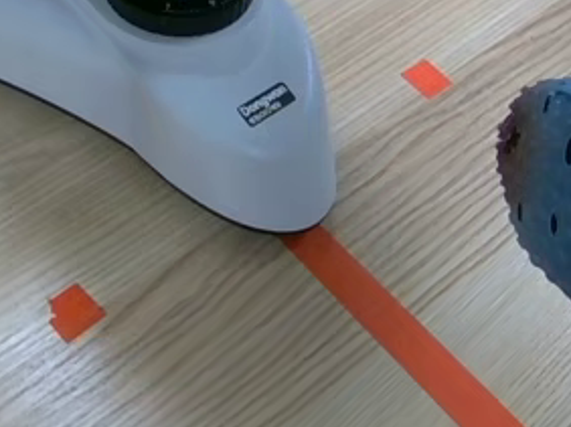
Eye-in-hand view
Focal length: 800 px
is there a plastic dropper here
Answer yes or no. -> No.
How far off is pixel (x=466, y=31) from whoever took this picture? -> ~44.4 centimetres.
which one closer to camera, the microscope seen at (x=79, y=7) or pixel (x=545, y=25)? -> The microscope seen at (x=79, y=7).
What is the distance between the camera and pixel (x=468, y=211)? -> ~38.0 centimetres.
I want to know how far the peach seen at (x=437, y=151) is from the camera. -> Not in frame.
